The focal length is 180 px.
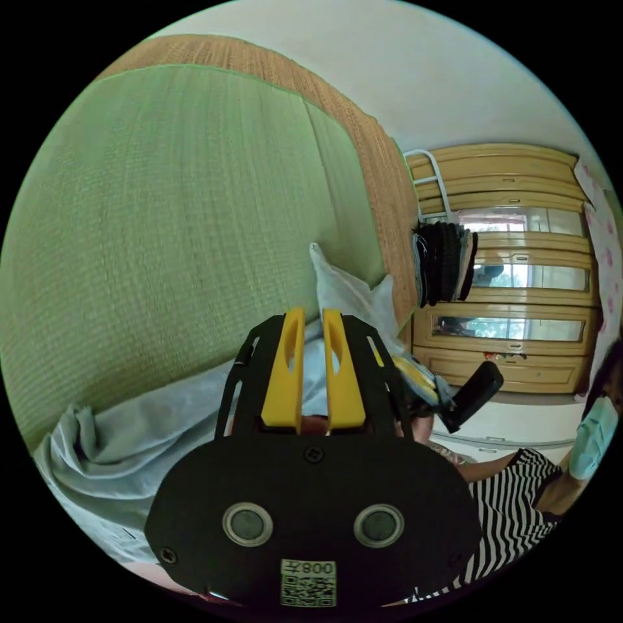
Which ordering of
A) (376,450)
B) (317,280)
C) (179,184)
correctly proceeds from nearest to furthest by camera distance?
1. (376,450)
2. (179,184)
3. (317,280)

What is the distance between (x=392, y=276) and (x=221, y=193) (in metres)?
0.632

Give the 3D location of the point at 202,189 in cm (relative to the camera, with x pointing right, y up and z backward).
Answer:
(-14.7, 16.6, -17.4)

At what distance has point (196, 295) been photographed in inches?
7.39

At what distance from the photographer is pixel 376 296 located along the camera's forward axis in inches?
20.50

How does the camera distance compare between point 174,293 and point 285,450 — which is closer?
point 285,450

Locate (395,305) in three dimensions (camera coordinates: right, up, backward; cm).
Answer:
(31.7, 4.9, -67.7)

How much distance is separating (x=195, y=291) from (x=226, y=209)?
4.66 inches

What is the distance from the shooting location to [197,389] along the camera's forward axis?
0.167m

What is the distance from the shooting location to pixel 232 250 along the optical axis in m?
0.218

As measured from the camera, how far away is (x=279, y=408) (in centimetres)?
6.5

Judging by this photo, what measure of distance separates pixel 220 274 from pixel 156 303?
0.286 feet

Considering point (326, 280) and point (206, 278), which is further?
point (326, 280)

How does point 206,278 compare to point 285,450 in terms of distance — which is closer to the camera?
point 285,450

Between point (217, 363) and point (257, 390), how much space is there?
172 millimetres

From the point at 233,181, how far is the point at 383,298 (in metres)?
0.515

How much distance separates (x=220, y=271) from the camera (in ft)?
0.682

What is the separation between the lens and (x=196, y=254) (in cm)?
18.4

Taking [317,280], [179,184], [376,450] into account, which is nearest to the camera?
[376,450]

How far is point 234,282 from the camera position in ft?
0.732

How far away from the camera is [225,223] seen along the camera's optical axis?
0.674ft

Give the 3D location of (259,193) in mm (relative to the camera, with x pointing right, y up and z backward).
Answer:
(-87, 192, -236)

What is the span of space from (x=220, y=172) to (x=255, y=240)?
11.6 cm
